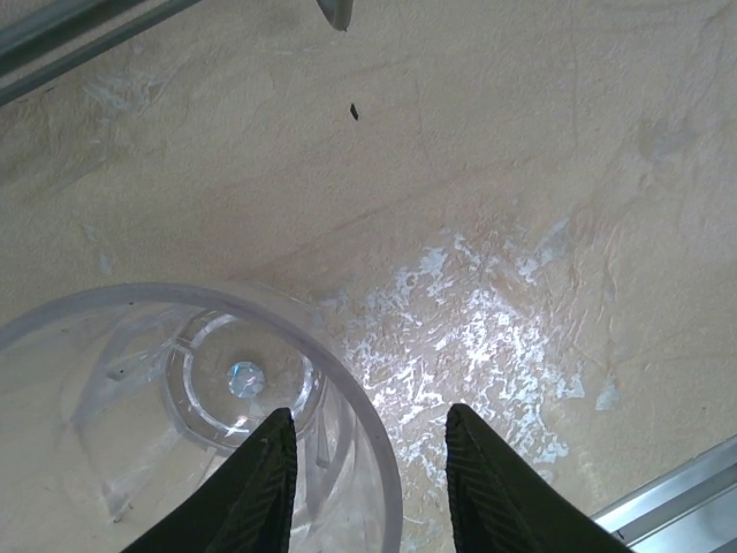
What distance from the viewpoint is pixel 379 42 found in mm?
157

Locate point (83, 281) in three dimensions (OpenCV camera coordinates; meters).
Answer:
(-0.099, 0.003, 0.157)

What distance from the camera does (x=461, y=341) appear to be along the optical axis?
0.553ft

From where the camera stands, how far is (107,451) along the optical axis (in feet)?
0.534

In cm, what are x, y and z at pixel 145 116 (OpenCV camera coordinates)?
(-7.5, -5.4, 15.3)

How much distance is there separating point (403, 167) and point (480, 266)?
4.6 cm

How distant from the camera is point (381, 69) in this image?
6.21 inches

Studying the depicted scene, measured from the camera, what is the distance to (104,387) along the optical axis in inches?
6.29

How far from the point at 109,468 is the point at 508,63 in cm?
20.7

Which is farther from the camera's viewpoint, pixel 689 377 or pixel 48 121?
pixel 689 377

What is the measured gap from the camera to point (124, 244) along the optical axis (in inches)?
6.17

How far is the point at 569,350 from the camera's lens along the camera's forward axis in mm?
172

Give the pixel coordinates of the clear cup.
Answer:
[139,381]

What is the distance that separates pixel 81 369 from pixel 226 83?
11.3 cm

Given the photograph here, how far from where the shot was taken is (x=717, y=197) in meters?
0.171

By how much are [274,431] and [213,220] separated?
98mm
